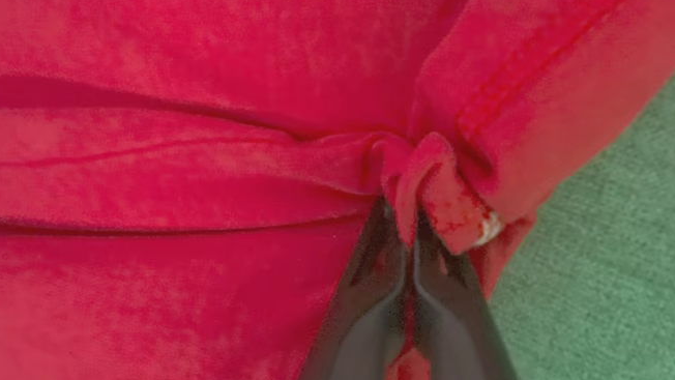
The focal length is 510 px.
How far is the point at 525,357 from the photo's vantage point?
9.7cm

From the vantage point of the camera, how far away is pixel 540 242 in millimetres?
89

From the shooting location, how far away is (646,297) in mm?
86

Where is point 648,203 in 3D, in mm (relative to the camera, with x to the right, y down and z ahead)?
(52, 3, 81)

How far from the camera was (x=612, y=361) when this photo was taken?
91mm

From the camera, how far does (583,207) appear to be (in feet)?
0.28

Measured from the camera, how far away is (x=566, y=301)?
9.1 cm

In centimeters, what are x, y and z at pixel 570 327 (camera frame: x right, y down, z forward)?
(4.2, 2.5, 9.2)

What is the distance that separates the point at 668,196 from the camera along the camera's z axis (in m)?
0.08

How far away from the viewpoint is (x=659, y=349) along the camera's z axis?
0.288 feet

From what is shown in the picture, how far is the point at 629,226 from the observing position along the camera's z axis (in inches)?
3.26
